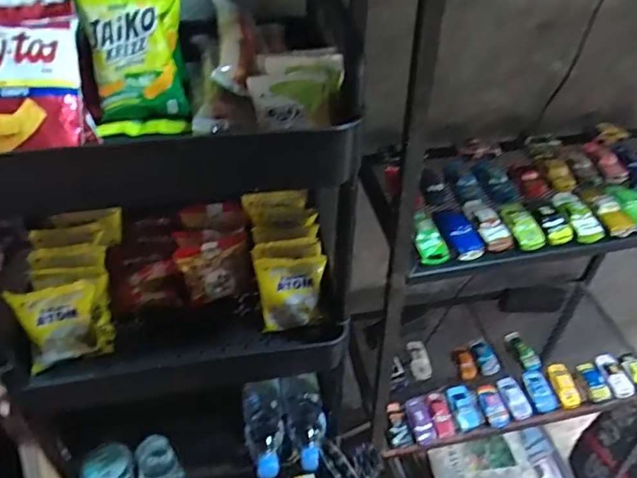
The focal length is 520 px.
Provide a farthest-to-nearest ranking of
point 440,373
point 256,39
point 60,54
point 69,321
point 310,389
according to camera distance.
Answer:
point 440,373, point 310,389, point 69,321, point 256,39, point 60,54

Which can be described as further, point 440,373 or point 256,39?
point 440,373

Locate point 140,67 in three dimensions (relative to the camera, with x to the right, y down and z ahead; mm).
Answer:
(-180, -173, 533)

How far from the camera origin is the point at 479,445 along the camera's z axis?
122.8 cm

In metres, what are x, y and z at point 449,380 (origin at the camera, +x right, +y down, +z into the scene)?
(0.299, 0.321, 1.170)

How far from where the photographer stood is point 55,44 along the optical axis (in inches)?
19.28

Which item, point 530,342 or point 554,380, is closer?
point 554,380

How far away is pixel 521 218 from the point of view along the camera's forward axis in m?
0.65

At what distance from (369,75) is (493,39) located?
0.645 ft

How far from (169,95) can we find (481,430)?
2.368 feet

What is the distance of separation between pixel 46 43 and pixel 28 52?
18mm

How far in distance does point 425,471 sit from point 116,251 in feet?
2.83

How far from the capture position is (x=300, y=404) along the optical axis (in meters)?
0.89

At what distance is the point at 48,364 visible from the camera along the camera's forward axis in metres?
0.66

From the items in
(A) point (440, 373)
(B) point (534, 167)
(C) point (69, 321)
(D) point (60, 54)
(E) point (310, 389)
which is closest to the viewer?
(D) point (60, 54)

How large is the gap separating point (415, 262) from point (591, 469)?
1229 mm

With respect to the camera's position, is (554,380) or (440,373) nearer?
(554,380)

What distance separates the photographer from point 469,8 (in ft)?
2.35

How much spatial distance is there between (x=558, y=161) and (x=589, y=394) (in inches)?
17.65

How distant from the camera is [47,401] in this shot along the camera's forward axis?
74.2 cm

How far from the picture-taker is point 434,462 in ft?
3.87

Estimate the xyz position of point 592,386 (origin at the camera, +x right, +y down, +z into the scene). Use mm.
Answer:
(497, 267, 921)

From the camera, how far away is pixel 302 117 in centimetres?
47.8
